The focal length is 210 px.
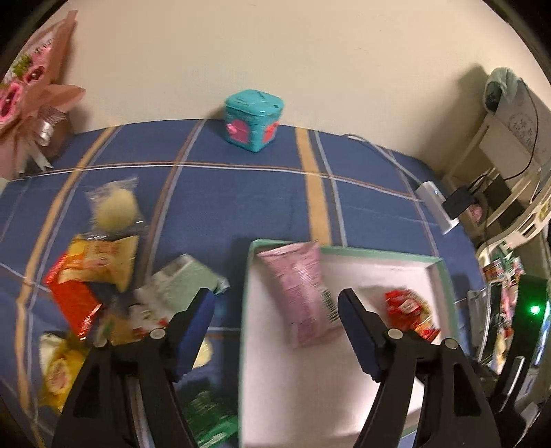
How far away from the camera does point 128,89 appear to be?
0.907 feet

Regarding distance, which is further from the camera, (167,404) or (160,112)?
(160,112)

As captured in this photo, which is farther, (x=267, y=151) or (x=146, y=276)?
(x=267, y=151)

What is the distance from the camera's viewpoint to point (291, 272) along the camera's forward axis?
0.606ft

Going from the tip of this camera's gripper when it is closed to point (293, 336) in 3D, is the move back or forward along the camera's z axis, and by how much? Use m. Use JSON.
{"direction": "forward", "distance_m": 0.052}

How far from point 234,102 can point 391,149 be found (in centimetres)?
40.4

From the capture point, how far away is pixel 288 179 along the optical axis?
30.8cm

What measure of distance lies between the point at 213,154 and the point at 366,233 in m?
0.264

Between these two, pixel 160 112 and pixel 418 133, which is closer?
pixel 160 112

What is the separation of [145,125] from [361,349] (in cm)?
49.5

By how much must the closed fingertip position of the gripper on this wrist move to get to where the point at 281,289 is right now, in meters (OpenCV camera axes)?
(0.007, 0.013, 0.055)

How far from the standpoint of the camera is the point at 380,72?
0.288m

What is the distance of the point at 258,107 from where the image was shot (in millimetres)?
270

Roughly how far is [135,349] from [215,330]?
135 millimetres

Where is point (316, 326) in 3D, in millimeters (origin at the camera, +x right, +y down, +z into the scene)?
(37, 80, 174)

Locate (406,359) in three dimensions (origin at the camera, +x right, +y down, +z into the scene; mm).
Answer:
(48, 45, 57)

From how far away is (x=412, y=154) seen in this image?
457mm

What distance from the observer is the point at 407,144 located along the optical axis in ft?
1.426

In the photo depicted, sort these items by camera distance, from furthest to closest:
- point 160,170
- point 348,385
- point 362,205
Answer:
point 362,205, point 160,170, point 348,385

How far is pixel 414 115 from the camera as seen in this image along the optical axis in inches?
14.16

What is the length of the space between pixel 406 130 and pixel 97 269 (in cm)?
63.3

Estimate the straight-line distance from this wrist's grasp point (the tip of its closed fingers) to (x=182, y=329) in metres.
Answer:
0.066

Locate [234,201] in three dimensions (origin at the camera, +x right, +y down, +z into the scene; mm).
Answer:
(-52, -47, 271)

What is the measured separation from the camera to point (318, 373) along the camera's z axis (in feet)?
0.585

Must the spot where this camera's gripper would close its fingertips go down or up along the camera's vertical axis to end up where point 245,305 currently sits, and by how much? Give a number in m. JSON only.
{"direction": "down", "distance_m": 0.026}

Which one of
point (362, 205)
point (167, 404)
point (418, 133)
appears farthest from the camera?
point (418, 133)

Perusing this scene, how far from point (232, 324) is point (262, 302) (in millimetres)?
38
